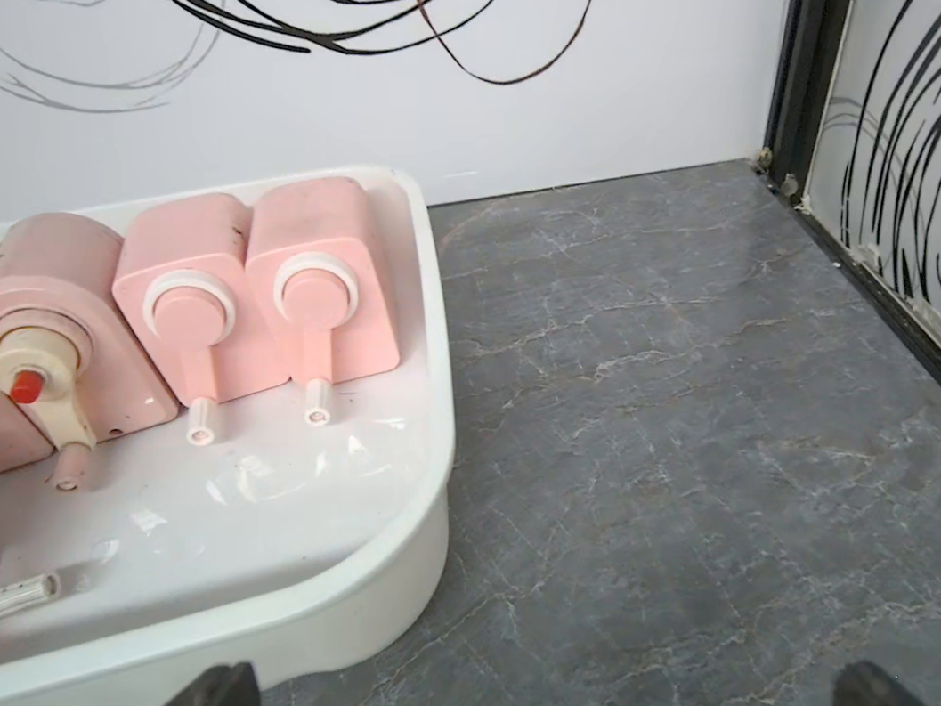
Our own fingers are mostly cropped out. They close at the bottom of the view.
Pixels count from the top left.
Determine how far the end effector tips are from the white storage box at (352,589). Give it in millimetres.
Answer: 79 millimetres
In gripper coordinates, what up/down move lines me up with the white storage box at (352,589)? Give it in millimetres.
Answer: down 34 millimetres
